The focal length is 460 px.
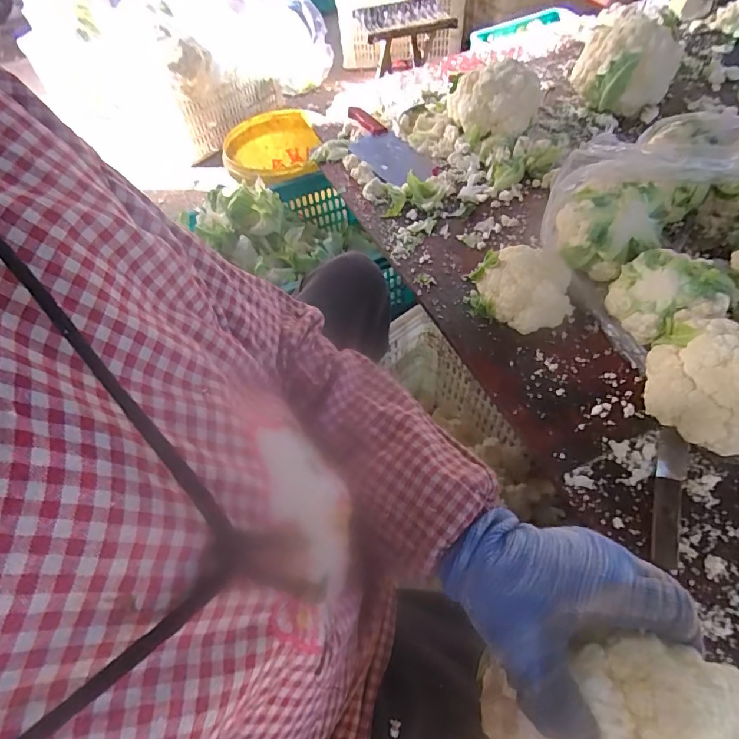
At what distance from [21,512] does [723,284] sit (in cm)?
66.4

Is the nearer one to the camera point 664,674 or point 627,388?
point 664,674

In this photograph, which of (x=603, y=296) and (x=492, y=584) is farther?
(x=603, y=296)

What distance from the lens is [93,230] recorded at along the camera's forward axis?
170 mm

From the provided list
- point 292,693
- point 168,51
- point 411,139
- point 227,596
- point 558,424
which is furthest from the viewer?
point 168,51

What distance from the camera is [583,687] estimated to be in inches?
8.64

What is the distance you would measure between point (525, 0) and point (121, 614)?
8.627 feet

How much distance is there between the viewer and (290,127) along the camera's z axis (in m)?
1.234

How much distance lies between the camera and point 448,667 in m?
0.351

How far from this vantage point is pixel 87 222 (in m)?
0.168

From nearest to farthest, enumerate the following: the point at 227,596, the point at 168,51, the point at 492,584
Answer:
1. the point at 227,596
2. the point at 492,584
3. the point at 168,51

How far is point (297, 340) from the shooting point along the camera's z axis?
0.332 metres

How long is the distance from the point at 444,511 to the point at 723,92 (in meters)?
1.108

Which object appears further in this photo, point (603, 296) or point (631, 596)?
point (603, 296)

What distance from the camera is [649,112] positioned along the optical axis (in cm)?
88.0

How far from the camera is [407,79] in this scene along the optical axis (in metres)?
1.179

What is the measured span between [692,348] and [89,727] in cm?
56.5

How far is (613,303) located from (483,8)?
2105 millimetres

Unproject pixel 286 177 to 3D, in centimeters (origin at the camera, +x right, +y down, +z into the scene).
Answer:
(-19.3, -44.3, 106.0)

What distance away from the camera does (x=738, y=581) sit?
44.0 cm

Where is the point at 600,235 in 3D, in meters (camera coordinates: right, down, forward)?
(0.303, -0.175, 0.600)

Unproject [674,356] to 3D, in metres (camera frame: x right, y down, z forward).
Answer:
(0.333, -0.014, 0.501)

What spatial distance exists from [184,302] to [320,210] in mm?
981
